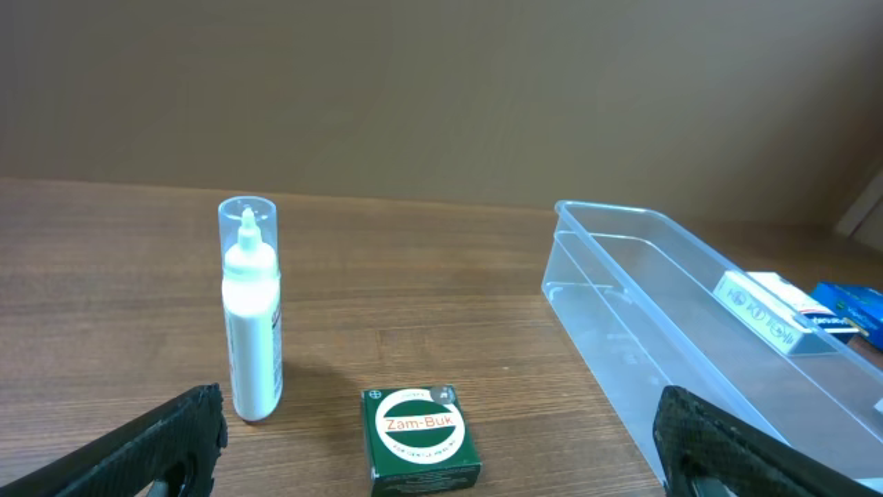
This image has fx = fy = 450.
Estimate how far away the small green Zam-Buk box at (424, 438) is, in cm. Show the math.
Actual span: about 6.3 cm
Edges: (365, 445), (468, 433)
Span in the image = sqrt((468 - 365)^2 + (445 - 433)^2) = 104 px
Distance = focal length * actual span / span in the image = 450 * 6.3 / 104 = 27.3 cm
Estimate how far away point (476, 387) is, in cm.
34.9
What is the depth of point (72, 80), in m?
0.464
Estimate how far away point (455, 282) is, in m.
0.472
